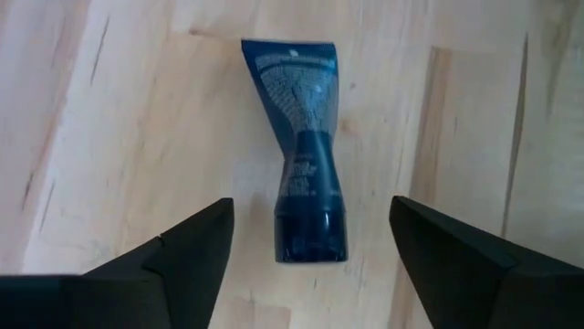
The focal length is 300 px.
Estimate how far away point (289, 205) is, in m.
0.11
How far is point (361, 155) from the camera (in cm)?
14.1
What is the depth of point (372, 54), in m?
0.14
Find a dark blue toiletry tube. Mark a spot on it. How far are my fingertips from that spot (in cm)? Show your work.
Where the fingertips would meet: pixel (318, 213), depth: about 10.9 cm
Dark blue toiletry tube: pixel (293, 68), depth: about 11.8 cm
Ahead = object depth - fingertip depth = 11.8 - 10.9 = 0.9 cm
Right of the fingertips: about -0.9 cm
Down from the fingertips: about -5.6 cm
Distance = sqrt(ahead^2 + right^2 + down^2) = sqrt(0.9^2 + (-0.9)^2 + (-5.6)^2) = 5.7 cm
